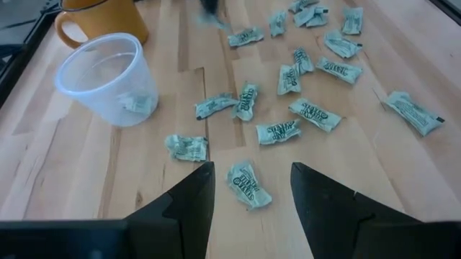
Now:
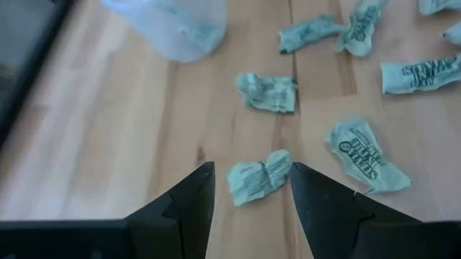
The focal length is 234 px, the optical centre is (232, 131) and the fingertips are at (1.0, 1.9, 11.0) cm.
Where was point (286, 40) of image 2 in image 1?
[199, 110]
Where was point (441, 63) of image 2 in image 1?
[287, 125]
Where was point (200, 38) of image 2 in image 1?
[138, 109]
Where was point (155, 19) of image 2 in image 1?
[103, 99]
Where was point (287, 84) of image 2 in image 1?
[200, 141]
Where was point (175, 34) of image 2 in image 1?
[118, 108]
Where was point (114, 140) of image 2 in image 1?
[63, 195]
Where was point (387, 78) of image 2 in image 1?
[260, 135]
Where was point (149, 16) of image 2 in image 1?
[98, 98]
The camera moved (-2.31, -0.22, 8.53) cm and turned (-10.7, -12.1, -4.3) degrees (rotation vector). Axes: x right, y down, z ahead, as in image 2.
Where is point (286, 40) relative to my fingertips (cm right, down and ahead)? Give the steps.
Same point in image 1: (199, 110)
Lens distortion: small
With the camera's turn undone = (199, 110) rotated by (10.7, 12.1, 4.3) degrees = (252, 64)
Disparity in x = 252 − 286 = -34 px
Pixels from centre = 252 − 232 = 20 px
Depth = (focal length × move right − pixels from centre × move ahead) / disparity = (234 × (-2.31) − 20 × 8.53) / (-34) = (-540.54 − 170.6) / (-34) = -711.14 / (-34) = 20.9 cm
Right of the camera = (x − centre x) × depth / focal length = (286 − 232) × 20.9 / 234 = 4.8 cm
Down from the camera = (y − centre y) × depth / focal length = (40 − 131) × 20.9 / 234 = -8.1 cm
From the fingertips = (right, down, depth) − fingertips = (4.8, -8.1, 20.9) − (1.0, 1.9, 11.0) = (3.8, -10.0, 9.9) cm
Is that point where the fingertips would close? no
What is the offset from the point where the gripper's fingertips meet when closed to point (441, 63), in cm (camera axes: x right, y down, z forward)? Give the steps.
Same point in image 1: (287, 125)
Lens distortion: small
With the camera's turn undone = (287, 125) rotated by (10.7, 12.1, 4.3) degrees = (347, 85)
Disparity in x = 347 − 441 = -94 px
Pixels from centre = 347 − 232 = 115 px
Depth = (focal length × move right − pixels from centre × move ahead) / disparity = (234 × (-2.31) − 115 × 8.53) / (-94) = (-540.54 − 980.95) / (-94) = -1521.49 / (-94) = 16.2 cm
Right of the camera ≈ 14.7 cm
Down from the camera ≈ -4.8 cm
From the fingertips = (right, down, depth) − fingertips = (14.7, -4.8, 16.2) − (1.0, 1.9, 11.0) = (13.7, -6.7, 5.2) cm
Is that point where the fingertips would close? no
